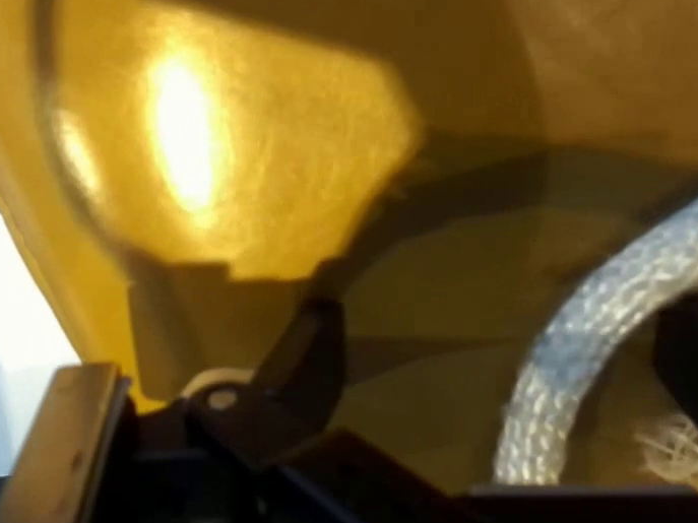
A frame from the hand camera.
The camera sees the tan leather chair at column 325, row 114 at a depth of 156 millimeters.
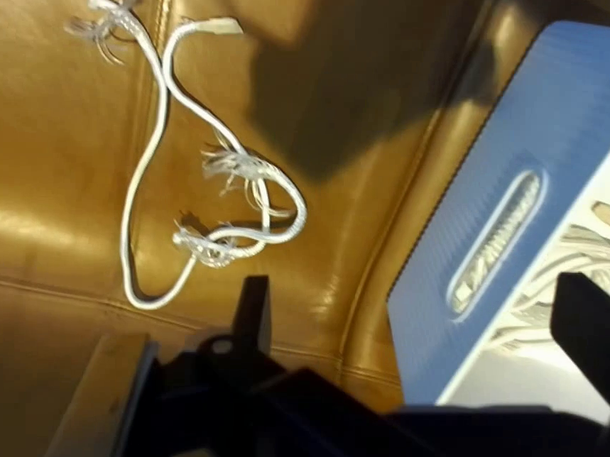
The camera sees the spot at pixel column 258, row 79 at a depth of 395 millimeters.
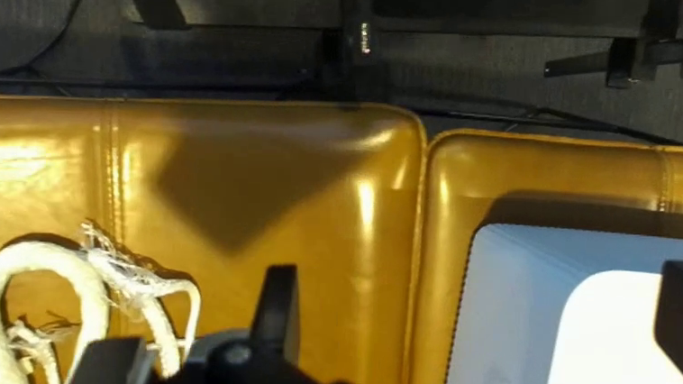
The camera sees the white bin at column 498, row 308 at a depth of 429 millimeters.
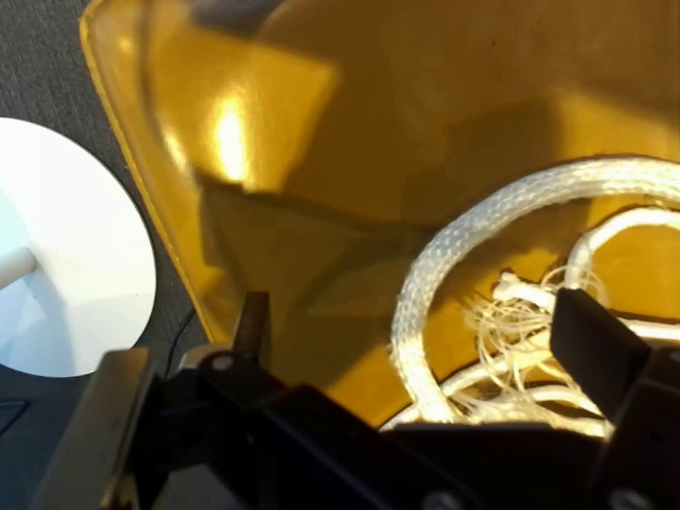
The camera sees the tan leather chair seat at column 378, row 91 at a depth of 208 millimeters.
